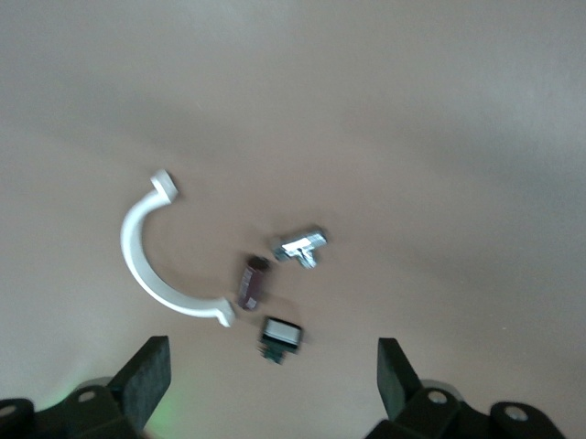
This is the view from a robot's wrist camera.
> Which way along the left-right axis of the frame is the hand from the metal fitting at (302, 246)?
left
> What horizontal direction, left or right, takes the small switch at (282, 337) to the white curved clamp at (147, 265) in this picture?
left
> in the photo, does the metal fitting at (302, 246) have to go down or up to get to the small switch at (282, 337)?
down
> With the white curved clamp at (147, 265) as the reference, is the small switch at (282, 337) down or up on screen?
down
